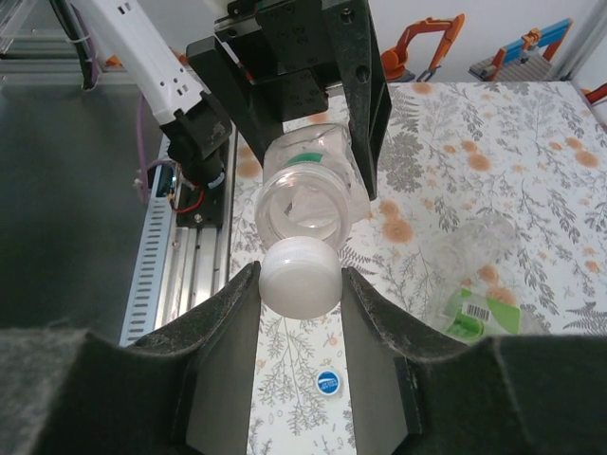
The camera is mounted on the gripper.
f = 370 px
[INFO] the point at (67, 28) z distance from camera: 66.4 cm.
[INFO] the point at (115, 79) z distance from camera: 75.7 cm.
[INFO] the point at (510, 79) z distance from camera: 87.3 cm.
